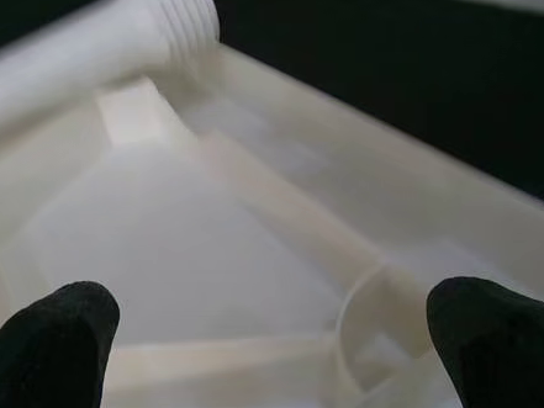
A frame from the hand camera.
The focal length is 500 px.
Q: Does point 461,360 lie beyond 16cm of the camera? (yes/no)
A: No.
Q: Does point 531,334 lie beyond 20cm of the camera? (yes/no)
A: No.
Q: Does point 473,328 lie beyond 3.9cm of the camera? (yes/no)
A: Yes.
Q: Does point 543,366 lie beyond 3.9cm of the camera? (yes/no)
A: Yes.
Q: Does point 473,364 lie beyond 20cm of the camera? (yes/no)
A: No.
